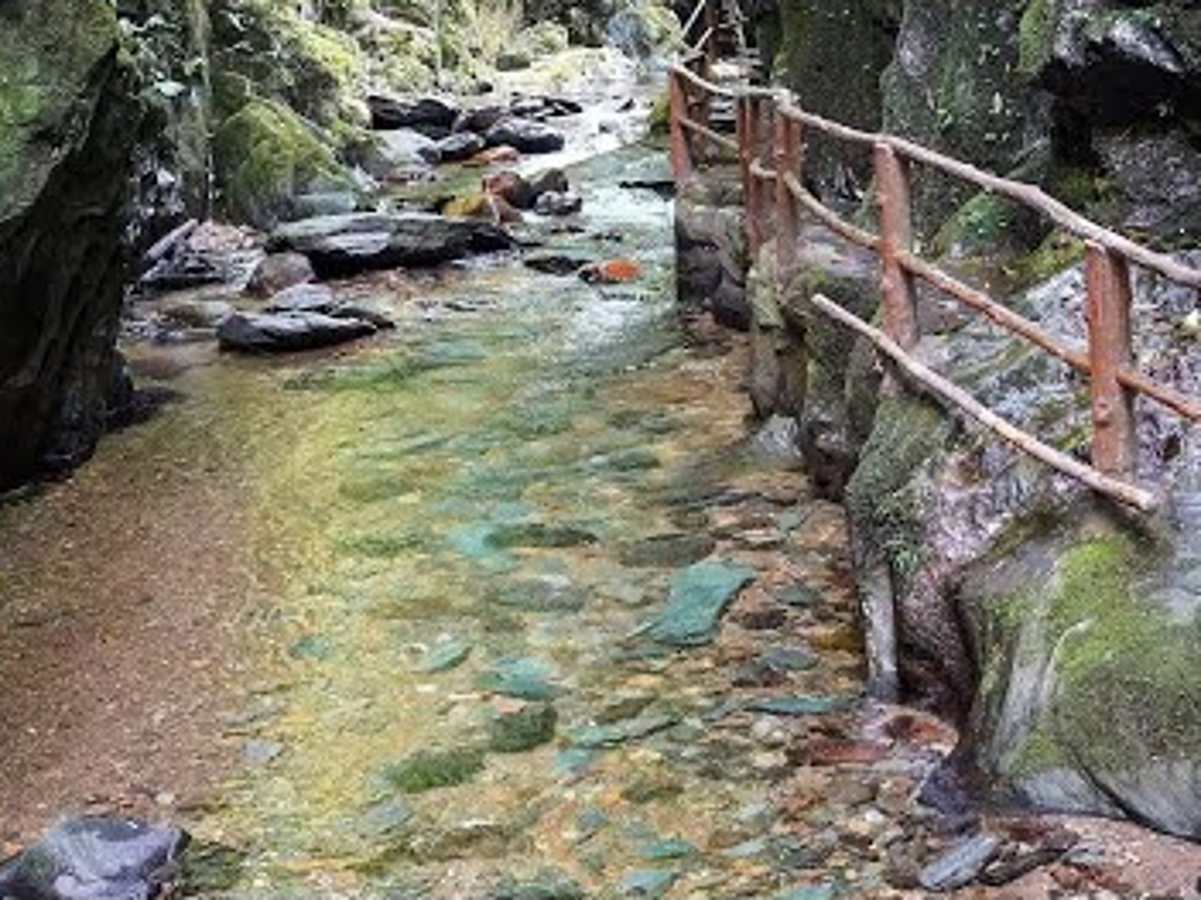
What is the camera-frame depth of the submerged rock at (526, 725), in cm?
603.1
